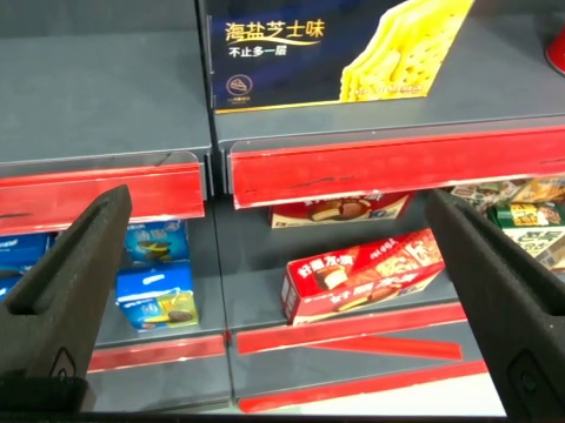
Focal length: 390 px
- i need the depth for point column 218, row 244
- 60.6 centimetres
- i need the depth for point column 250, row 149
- 23.1 centimetres
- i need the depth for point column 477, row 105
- 26.9 centimetres
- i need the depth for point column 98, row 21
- 27.6 centimetres
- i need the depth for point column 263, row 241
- 61.6 centimetres
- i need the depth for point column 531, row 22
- 33.3 centimetres
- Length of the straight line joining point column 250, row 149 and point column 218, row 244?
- 39.4 centimetres
